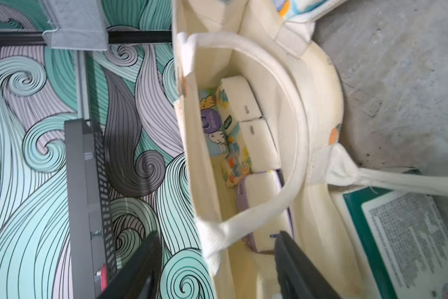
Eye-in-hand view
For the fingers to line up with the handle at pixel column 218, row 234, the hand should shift 0.2 centimeters to the right.
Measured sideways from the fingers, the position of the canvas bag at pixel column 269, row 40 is 7.0 centimeters to the right.
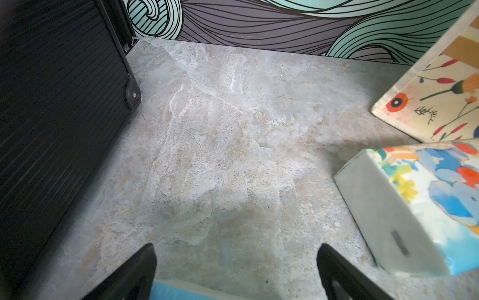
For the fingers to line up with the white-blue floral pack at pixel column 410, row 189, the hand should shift 13.4 centimeters to the right.
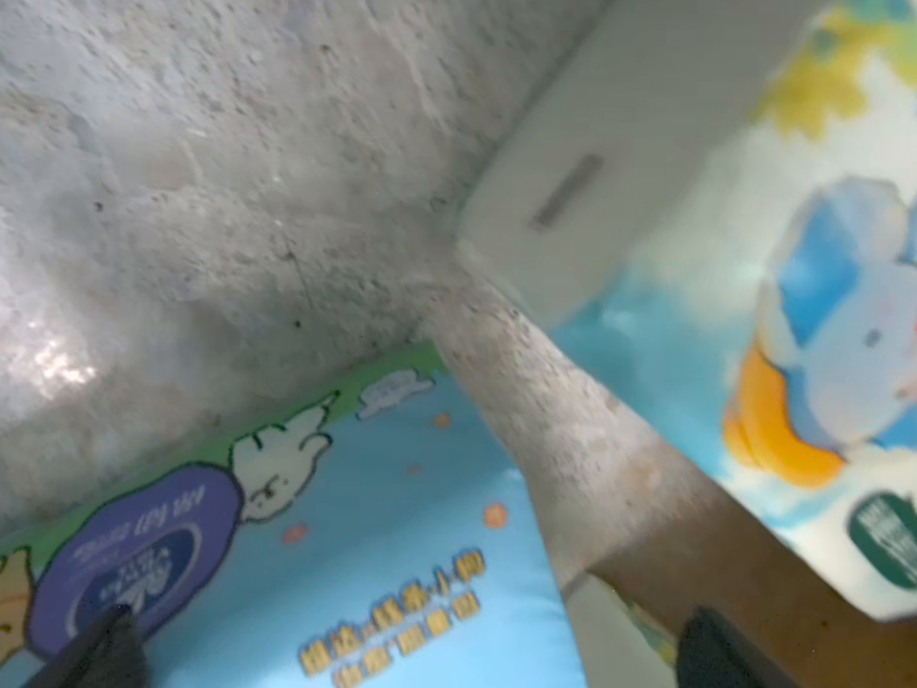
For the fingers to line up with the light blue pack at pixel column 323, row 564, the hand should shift 1.5 centimeters to the left.
